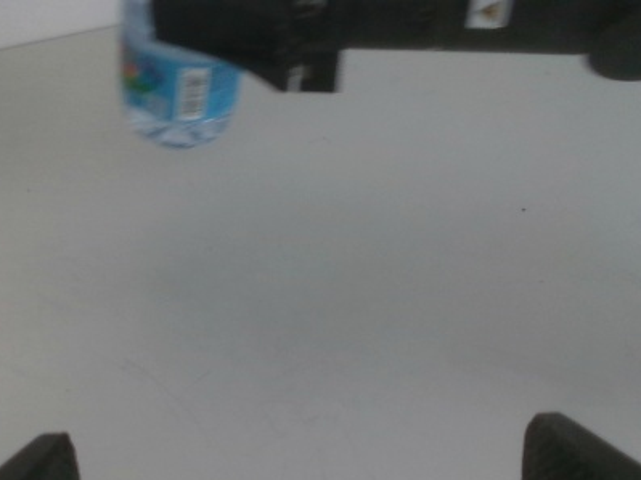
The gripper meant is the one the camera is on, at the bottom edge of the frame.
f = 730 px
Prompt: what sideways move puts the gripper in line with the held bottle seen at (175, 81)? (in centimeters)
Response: 5.6 left

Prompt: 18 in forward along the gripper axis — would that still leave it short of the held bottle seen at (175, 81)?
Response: No.

